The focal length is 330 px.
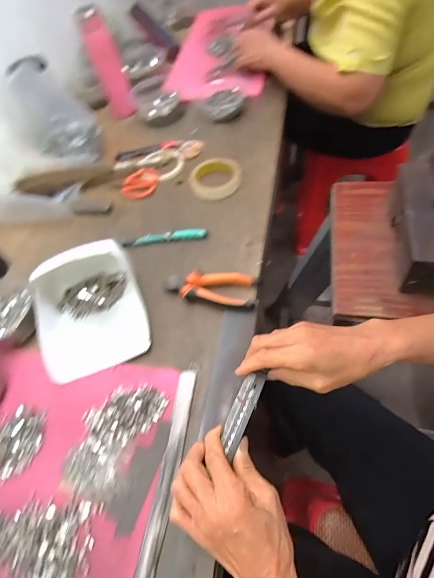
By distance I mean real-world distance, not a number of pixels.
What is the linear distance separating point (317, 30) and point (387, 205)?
0.50 meters

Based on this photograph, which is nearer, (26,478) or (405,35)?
(26,478)

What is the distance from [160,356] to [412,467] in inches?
16.88

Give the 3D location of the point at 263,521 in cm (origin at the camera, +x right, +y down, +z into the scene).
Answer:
(3.9, 19.8, 28.2)

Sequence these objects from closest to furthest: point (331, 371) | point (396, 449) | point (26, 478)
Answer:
point (331, 371) < point (26, 478) < point (396, 449)

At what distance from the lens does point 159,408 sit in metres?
0.43

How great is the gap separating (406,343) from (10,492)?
47.8cm

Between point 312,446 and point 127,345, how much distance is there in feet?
1.21

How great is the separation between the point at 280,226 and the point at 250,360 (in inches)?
42.22

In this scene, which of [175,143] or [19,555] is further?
[175,143]

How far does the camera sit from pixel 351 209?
0.62m

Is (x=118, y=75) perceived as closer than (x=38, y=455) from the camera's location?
No

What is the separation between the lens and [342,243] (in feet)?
1.91

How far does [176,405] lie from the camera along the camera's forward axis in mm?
426

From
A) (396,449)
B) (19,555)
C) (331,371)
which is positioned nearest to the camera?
(331,371)

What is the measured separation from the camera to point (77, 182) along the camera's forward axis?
2.299ft

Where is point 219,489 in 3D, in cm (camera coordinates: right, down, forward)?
(0.2, 17.6, 29.1)

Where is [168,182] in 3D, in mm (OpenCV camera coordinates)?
(-100, -219, 682)

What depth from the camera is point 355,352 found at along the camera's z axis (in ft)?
1.04

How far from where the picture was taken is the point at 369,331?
33.7 cm

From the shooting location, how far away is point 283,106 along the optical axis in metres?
0.77

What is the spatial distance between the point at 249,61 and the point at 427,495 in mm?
964

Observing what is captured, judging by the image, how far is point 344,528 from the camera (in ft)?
1.77
